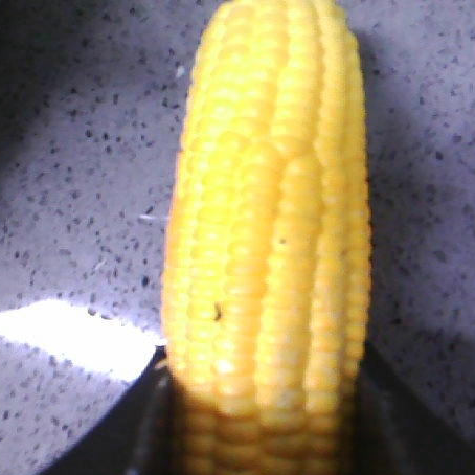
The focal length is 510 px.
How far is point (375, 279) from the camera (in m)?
0.141
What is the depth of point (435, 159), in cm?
14.3
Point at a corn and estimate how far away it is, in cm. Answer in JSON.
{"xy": [266, 290], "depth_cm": 9.7}
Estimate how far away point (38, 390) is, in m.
0.153
